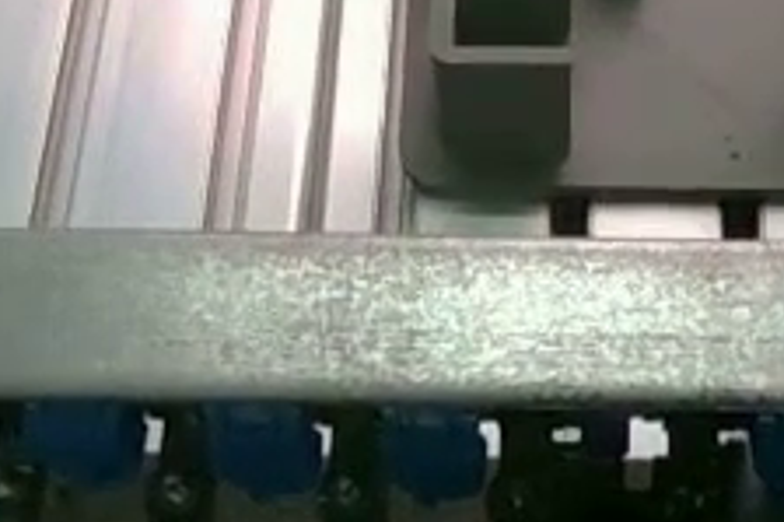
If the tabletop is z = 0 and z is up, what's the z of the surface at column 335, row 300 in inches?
6.8 inches
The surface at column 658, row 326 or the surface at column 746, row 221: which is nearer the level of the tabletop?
The surface at column 746, row 221
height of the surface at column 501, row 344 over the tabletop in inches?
6.7 inches
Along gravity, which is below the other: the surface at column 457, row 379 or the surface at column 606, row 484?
The surface at column 606, row 484
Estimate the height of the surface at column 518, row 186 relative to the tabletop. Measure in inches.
0.0 inches
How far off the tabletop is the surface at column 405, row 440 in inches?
5.6 inches
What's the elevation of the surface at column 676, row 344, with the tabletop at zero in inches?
6.7 inches
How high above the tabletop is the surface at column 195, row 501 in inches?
5.1 inches
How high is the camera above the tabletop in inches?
11.6 inches
